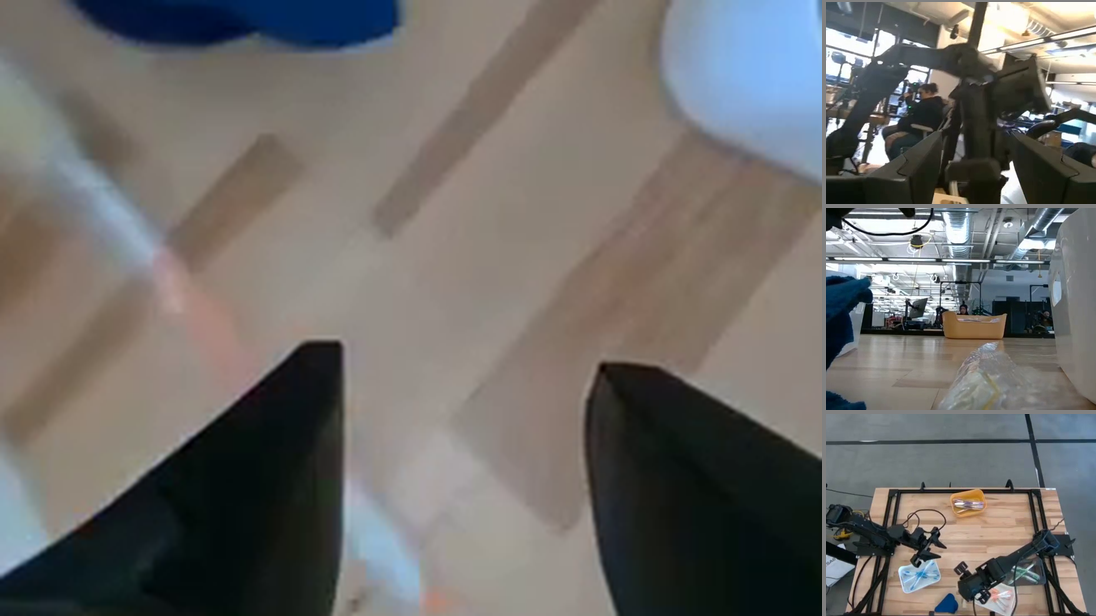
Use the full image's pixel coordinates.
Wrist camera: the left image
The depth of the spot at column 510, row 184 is 29.2 cm.
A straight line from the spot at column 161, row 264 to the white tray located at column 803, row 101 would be 15.8 cm long.
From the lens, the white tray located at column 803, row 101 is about 25.0 cm away.
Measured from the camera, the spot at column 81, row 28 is 26.0 cm away.
